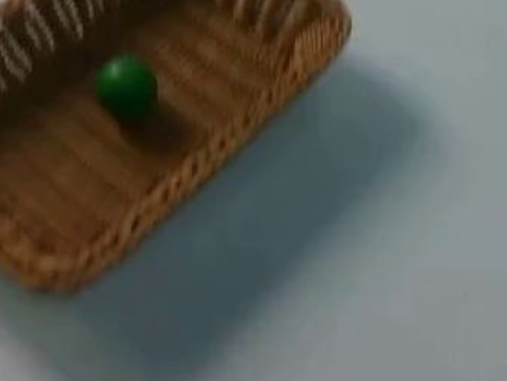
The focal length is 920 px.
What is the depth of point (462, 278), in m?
0.612
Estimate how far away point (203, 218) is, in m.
0.622
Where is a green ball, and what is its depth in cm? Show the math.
Pixel: (127, 86)
Edge pixels: (104, 65), (150, 112)
Size in the image = sqrt((150 - 104)^2 + (112 - 65)^2) = 66 px
Physical size: about 4.5 cm
Distance from the camera = focal length * physical size / size in the image = 920 * 4.5 / 66 = 62.7 cm
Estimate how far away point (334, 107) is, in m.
0.684
